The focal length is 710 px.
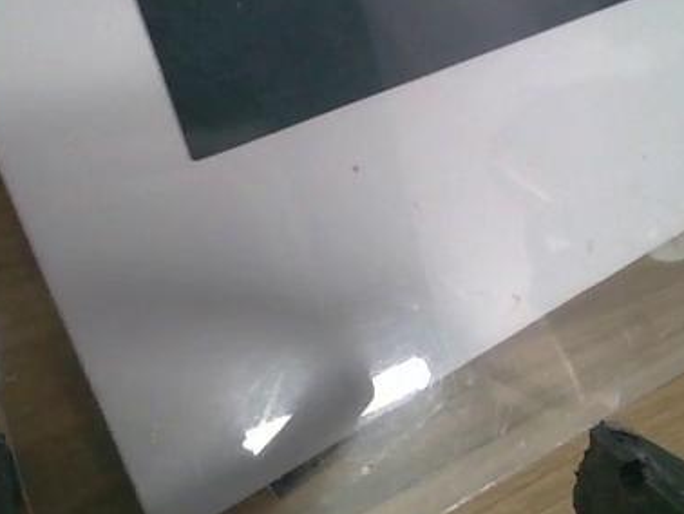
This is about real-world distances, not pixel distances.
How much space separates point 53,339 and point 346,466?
2.14 inches

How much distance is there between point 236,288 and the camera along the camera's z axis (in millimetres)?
108

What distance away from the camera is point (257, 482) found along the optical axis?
4.47 inches

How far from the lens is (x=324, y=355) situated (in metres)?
0.12

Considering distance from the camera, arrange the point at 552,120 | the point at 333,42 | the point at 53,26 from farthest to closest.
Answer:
the point at 552,120 > the point at 333,42 > the point at 53,26

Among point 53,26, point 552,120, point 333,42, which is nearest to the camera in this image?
point 53,26

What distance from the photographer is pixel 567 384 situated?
0.490ft

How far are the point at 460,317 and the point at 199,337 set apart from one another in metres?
0.05

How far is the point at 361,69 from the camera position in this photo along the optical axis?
11.7 cm

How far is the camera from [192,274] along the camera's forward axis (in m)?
0.10

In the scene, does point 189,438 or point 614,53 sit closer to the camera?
point 189,438

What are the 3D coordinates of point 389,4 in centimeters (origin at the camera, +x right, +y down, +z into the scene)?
(0.8, -4.3, 11.9)

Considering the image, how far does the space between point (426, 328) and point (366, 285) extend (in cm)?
1.5

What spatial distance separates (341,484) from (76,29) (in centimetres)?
8.4

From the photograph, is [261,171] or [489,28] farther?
[489,28]

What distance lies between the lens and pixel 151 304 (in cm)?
10.1

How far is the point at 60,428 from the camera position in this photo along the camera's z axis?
0.10m

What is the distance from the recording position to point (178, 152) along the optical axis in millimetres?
102

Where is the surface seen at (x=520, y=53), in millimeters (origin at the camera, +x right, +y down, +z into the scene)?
(34, -39, 135)

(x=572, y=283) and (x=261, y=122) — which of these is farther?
(x=572, y=283)

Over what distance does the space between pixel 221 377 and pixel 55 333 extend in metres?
0.03

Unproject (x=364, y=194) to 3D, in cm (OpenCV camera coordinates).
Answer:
(0.4, -1.0, 11.9)
